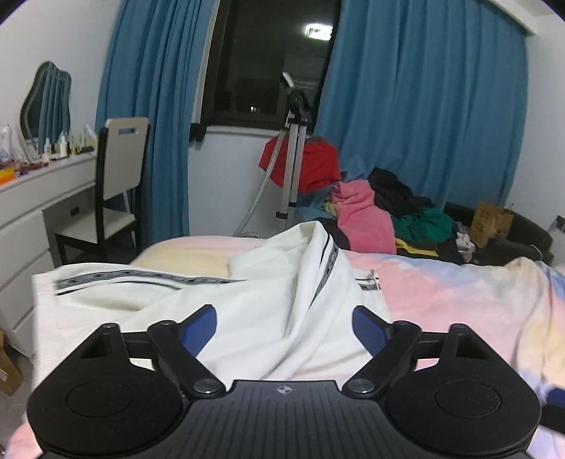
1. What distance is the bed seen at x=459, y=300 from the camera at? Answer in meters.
0.492 m
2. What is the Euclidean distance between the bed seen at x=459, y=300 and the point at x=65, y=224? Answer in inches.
69.0 in
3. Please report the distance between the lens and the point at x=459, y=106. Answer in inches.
50.7 in
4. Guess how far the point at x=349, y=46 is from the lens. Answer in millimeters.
1203 mm
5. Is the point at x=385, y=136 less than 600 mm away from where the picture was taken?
no
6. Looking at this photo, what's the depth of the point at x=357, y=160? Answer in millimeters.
1510 mm
